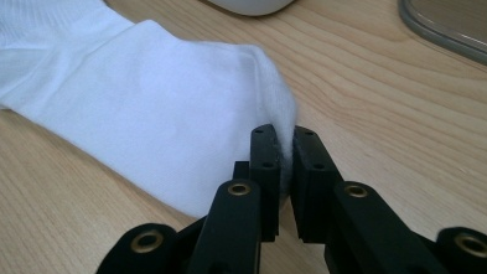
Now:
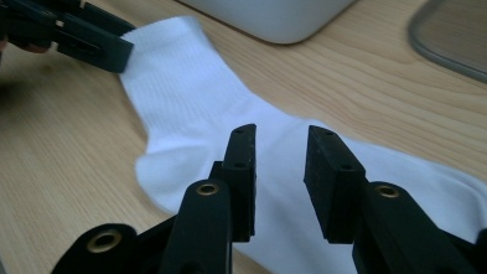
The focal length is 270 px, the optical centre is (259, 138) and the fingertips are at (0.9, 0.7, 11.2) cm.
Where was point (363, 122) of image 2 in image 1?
[345, 111]
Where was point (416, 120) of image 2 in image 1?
[408, 110]
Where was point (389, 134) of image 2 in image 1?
[375, 127]
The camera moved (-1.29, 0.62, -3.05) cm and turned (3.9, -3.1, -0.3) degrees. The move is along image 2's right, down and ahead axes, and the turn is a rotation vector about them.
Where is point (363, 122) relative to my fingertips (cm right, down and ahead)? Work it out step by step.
Same point in image 1: (345, 111)
Lens distortion: small
Corrected for the turn = (345, 111) rotated by (-3.9, 3.1, 0.3) degrees = (361, 130)
Disparity in y = 130 - 122 = 8 px, too small to triangulate
Estimated depth ≈ 16.9 cm
Right of the camera = (x - centre x) × depth / focal length = (363 - 259) × 16.9 / 270 = 6.5 cm
Down from the camera = (y - centre y) × depth / focal length = (122 - 138) × 16.9 / 270 = -1.0 cm
From the fingertips = (right, down, depth) - fingertips = (6.5, -1.0, 16.9) - (0.9, 0.7, 11.2) = (5.6, -1.7, 5.7) cm
If I closed now, would that point be between the fingertips? no
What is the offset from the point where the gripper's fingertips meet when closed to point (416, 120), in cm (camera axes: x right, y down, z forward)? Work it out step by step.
Same point in image 1: (408, 110)
Lens distortion: small, but the point shifts too little to triangulate reliably
Estimated depth ≈ 16.6 cm
Right of the camera = (x - centre x) × depth / focal length = (416 - 259) × 16.6 / 270 = 9.7 cm
Down from the camera = (y - centre y) × depth / focal length = (120 - 138) × 16.6 / 270 = -1.1 cm
From the fingertips = (right, down, depth) - fingertips = (9.7, -1.1, 16.6) - (0.9, 0.7, 11.2) = (8.8, -1.8, 5.4) cm
If I closed now, would that point be between the fingertips? no
